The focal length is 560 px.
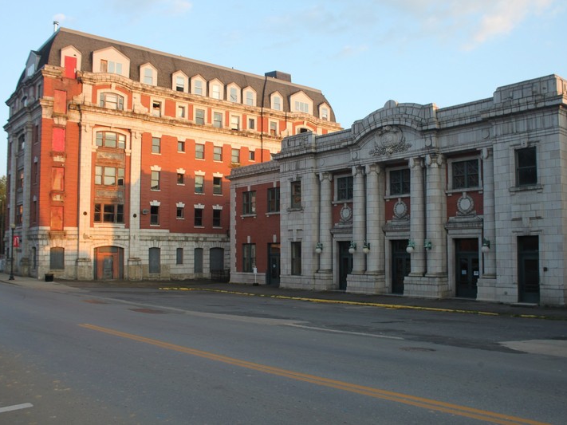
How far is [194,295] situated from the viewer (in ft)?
105

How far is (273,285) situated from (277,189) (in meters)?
6.80

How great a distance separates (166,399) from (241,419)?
58.0 inches

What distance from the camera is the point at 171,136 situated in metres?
54.8

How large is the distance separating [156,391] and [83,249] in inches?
1721

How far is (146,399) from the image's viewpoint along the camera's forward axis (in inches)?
305

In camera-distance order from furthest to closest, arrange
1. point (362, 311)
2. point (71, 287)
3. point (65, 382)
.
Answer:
1. point (71, 287)
2. point (362, 311)
3. point (65, 382)

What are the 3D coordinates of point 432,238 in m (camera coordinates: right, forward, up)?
(7.56, 28.06, -1.33)

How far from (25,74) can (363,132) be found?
39135mm

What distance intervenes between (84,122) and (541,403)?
4797cm

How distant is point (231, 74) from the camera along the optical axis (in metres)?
62.2

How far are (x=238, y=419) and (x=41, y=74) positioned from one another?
48091 mm

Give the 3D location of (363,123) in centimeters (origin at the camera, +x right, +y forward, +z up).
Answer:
(456, 3170, 510)

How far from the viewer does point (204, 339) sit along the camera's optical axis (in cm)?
1343

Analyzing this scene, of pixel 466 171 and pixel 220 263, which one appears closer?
pixel 466 171

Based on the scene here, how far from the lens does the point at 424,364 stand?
1034cm

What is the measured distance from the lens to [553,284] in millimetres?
23113

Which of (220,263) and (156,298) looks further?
(220,263)

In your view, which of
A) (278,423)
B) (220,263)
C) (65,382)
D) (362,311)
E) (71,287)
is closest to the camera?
(278,423)

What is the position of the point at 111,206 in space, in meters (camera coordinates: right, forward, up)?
(-15.76, 51.30, 0.58)

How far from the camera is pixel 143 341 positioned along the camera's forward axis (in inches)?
510

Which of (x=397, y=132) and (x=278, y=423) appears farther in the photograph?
(x=397, y=132)

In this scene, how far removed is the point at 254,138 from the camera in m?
60.3
